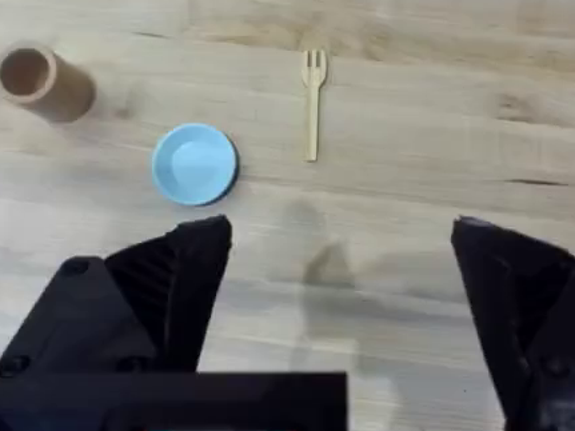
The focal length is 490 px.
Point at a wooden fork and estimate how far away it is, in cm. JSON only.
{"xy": [312, 100], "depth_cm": 47.2}
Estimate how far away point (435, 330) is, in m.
0.44
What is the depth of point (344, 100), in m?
0.48
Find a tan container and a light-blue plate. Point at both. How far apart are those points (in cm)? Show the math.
Tan container: at (38, 79), depth ≈ 45.8 cm
Light-blue plate: at (195, 164), depth ≈ 46.3 cm
Offset across the image ≈ 16.7 cm
Depth offset = 46.3 − 45.8 = 0.5 cm
Distance = √(offset across the image² + depth offset²) = √(16.7² + 0.5²) = 16.7 cm
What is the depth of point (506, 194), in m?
0.46
